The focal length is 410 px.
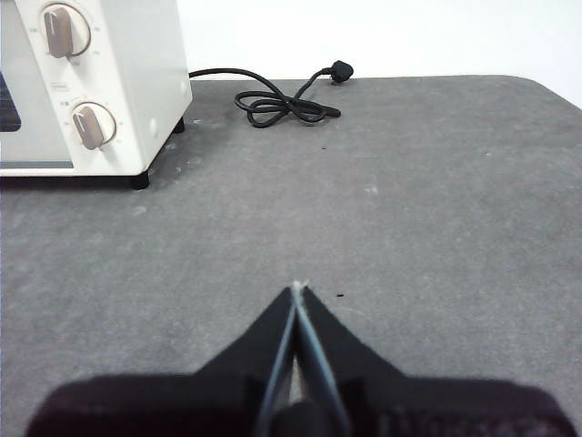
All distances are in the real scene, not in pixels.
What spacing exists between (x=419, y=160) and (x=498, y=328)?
239mm

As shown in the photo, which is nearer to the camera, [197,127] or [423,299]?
[423,299]

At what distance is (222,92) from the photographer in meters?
0.67

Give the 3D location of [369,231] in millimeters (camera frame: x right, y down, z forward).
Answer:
(62, 13, 354)

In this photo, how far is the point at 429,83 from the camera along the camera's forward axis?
0.70m

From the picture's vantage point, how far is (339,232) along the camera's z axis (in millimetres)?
353

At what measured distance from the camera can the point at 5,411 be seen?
220 millimetres

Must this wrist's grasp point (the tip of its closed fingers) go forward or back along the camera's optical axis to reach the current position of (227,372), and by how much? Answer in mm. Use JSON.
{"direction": "back", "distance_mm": 56}

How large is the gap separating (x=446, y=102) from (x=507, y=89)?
0.13m

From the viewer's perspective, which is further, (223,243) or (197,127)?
(197,127)

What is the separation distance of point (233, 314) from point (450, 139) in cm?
36.5

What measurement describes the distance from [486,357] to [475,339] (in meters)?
0.01

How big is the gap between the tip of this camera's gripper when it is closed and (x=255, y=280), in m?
0.17

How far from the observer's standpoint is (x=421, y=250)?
332mm

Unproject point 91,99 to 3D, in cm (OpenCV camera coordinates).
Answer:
(-16.9, -9.6, 33.6)

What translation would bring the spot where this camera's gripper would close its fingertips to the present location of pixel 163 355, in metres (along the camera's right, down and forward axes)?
(-0.082, 0.059, 0.118)

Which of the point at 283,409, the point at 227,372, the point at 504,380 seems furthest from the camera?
the point at 504,380

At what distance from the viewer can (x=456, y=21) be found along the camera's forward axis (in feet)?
2.19

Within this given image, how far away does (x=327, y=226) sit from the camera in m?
0.36

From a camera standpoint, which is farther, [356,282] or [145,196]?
[145,196]

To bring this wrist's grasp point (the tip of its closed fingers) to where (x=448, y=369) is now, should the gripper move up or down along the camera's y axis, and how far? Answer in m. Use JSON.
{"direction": "down", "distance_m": 0.064}

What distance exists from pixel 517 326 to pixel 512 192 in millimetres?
180

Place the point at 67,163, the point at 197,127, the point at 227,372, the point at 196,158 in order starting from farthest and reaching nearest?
the point at 197,127, the point at 196,158, the point at 67,163, the point at 227,372

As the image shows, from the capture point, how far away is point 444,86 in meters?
0.68

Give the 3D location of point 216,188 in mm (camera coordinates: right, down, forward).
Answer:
(-82, -29, 415)

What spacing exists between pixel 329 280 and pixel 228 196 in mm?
151

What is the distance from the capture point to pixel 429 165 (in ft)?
1.49
